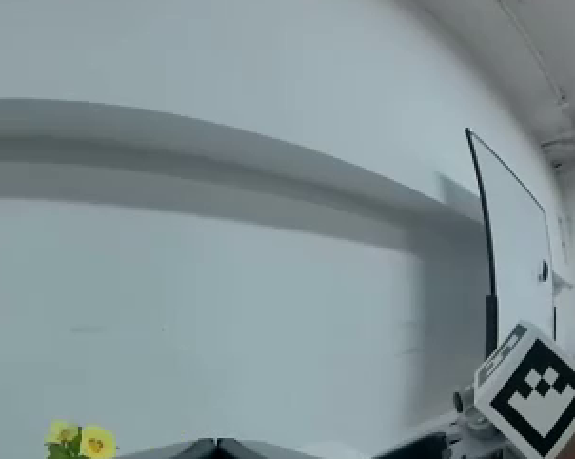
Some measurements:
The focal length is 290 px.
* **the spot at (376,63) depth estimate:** 1102 mm.
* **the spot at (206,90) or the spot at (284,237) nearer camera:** The spot at (206,90).
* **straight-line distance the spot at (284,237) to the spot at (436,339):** 840 mm.
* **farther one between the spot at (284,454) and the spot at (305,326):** The spot at (305,326).
